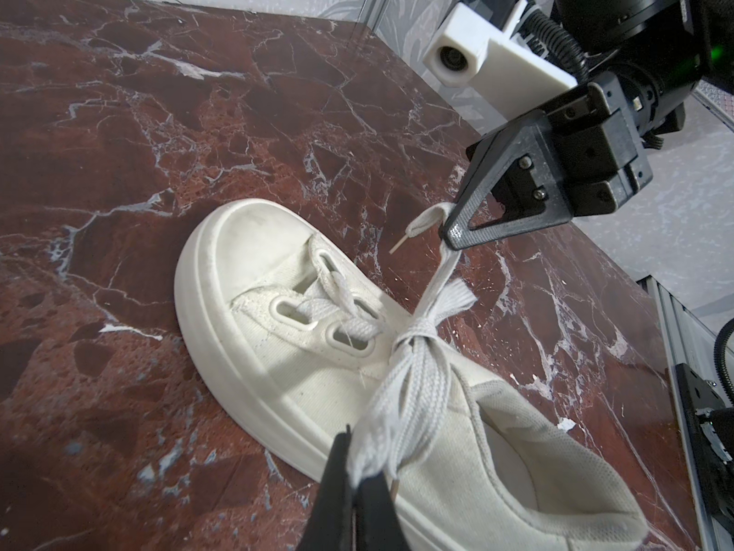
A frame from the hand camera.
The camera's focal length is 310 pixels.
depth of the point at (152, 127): 227 mm.
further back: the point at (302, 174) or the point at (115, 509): The point at (302, 174).
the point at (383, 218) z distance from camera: 306 mm.
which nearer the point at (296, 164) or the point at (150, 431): The point at (150, 431).
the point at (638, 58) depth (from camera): 209 mm.
